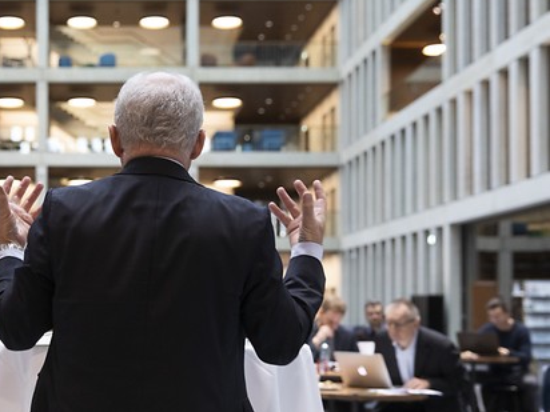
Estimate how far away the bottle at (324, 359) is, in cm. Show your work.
Edges: (324, 341), (326, 372)
Physical size ≈ 31.3 cm
Size in pixels = √((326 - 324)² + (372 - 341)²) = 31 px
Focal length ≈ 1420 px
Depth = focal length · physical size / size in pixels = 1420 · 31.3 / 31 = 1433.7 cm
